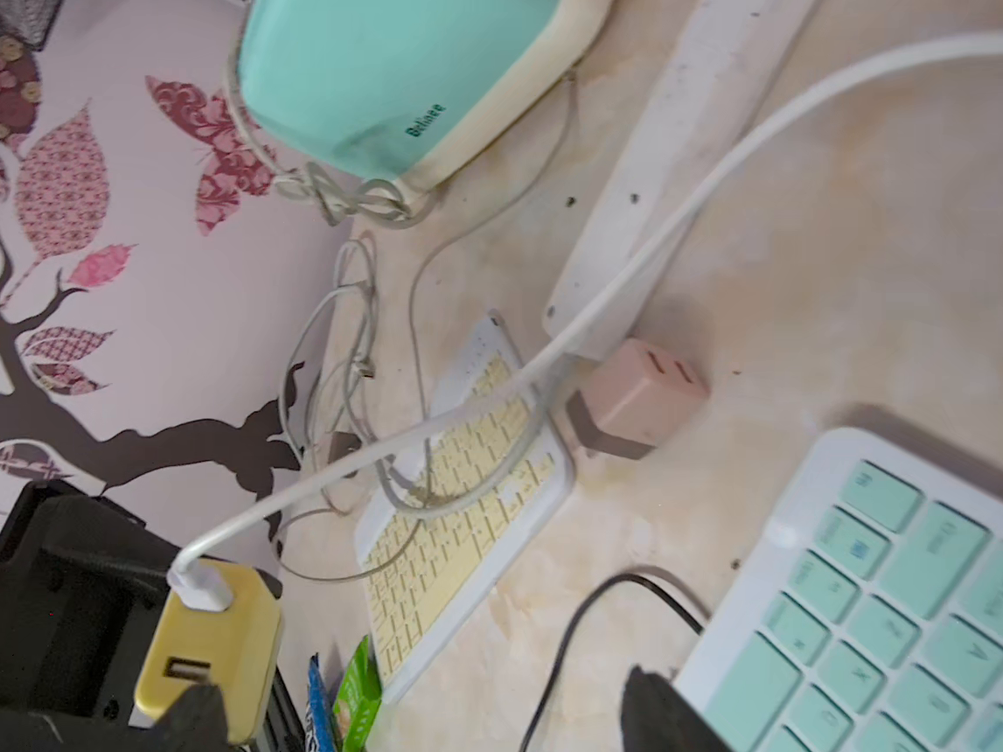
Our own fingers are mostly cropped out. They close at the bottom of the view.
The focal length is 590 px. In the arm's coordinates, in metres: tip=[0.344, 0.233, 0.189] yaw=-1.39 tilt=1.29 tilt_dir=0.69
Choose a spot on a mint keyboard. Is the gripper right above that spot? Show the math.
Mint keyboard: pixel (1000, 715)
Where the gripper would land: (926, 732)
Offset right in the picture ≈ 0.018 m
Offset up in the picture ≈ 0.004 m
Picture right, in the arm's axes = (cos(yaw), sin(yaw)) = (cos(-1.39), sin(-1.39)) = (0.180, -0.984)
Picture up, in the arm's axes = (-sin(yaw), cos(yaw)) = (0.984, 0.180)
Move = offset right * picture right + offset up * picture up = 0.018 * (0.180, -0.984) + 0.004 * (0.984, 0.180) = (0.007, -0.017) m
New position = tip + move = (0.344, 0.233) + (0.007, -0.017) = (0.351, 0.216) m
Length of the move = sqrt(0.007^2 + (-0.017)^2) = 0.018 m
Lined up (within 0.02 m)? 0.018 < 0.02, so yes
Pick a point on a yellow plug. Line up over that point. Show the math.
Yellow plug: pixel (207, 646)
Where the gripper would land: (926, 732)
Offset right in the picture ≈ -0.091 m
Offset up in the picture ≈ 0.018 m
Picture right, in the arm's axes = (cos(yaw), sin(yaw)) = (cos(-1.39), sin(-1.39)) = (0.180, -0.984)
Picture up, in the arm's axes = (-sin(yaw), cos(yaw)) = (0.984, 0.180)
Move = offset right * picture right + offset up * picture up = -0.091 * (0.180, -0.984) + 0.018 * (0.984, 0.180) = (0.001, 0.093) m
New position = tip + move = (0.344, 0.233) + (0.001, 0.093) = (0.345, 0.326) m
Length of the move = sqrt(0.001^2 + 0.093^2) = 0.093 m
Lined up before the move (within 0.02 m)? 0.093 >= 0.02, so no
